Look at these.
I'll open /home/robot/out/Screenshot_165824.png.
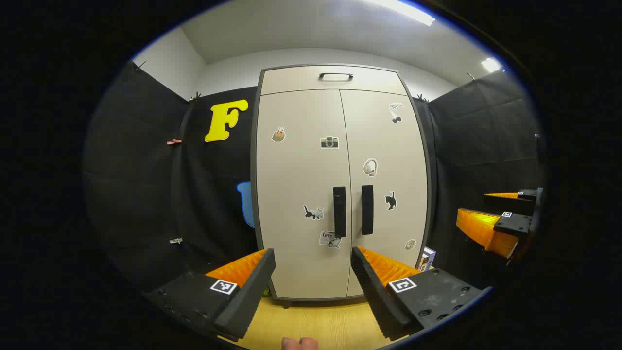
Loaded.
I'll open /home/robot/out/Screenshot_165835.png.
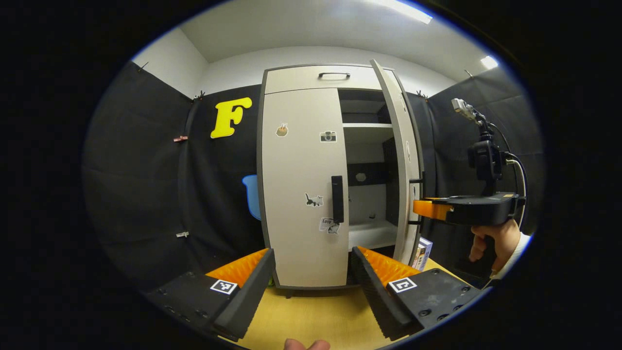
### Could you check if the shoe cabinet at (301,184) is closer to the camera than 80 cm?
Yes

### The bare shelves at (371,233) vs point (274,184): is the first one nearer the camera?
No

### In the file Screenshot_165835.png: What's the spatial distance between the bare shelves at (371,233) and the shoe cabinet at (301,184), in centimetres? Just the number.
39.9

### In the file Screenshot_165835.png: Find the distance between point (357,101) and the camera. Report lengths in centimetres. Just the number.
57.8

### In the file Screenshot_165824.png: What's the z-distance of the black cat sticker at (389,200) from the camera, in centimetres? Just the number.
40.4

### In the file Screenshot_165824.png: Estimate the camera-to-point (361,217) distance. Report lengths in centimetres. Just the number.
40.4

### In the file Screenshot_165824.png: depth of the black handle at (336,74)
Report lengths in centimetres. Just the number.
43.3

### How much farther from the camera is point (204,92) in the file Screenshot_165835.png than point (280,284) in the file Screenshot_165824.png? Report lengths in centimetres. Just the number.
45.2

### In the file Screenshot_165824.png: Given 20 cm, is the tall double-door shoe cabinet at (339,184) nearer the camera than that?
No

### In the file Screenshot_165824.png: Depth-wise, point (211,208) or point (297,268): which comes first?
point (297,268)

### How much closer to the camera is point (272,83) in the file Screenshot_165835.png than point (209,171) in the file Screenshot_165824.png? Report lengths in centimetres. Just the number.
30.9

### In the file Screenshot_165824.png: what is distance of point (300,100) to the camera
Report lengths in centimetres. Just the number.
42.8

